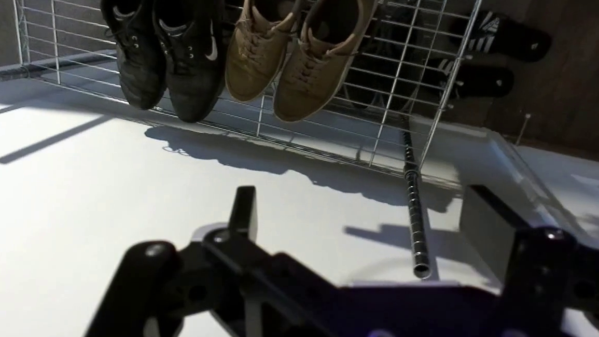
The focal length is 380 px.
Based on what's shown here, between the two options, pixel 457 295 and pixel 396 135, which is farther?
pixel 396 135

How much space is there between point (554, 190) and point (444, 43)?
474 mm

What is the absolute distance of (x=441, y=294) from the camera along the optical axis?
3.74 inches

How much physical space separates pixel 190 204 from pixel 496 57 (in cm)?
96.0

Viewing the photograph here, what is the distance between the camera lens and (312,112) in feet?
2.289

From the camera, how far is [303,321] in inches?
3.10

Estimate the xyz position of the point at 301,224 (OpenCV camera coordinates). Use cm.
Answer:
(0.3, 8.7, 59.1)

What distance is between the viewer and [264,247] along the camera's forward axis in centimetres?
53.1

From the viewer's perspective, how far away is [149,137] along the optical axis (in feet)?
2.546

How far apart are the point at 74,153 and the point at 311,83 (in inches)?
17.31

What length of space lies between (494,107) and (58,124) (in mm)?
1145

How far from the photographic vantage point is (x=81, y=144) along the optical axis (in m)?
0.702

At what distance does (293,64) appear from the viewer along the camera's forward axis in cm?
63.7

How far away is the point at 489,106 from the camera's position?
1.152 metres

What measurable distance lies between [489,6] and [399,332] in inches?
47.02

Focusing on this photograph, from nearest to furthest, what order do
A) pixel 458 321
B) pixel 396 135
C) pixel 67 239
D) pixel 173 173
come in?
pixel 458 321 → pixel 67 239 → pixel 173 173 → pixel 396 135

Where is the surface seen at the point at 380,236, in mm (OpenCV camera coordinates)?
(126, 105, 593)

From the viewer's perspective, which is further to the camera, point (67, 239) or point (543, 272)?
point (67, 239)

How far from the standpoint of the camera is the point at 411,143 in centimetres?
88.0

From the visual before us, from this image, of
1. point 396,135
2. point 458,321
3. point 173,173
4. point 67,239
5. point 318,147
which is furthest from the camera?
point 396,135

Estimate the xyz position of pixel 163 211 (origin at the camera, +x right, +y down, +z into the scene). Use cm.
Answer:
(-20.5, 6.4, 56.7)

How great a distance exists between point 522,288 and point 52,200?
2.020 ft

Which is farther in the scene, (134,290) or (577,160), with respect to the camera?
(577,160)
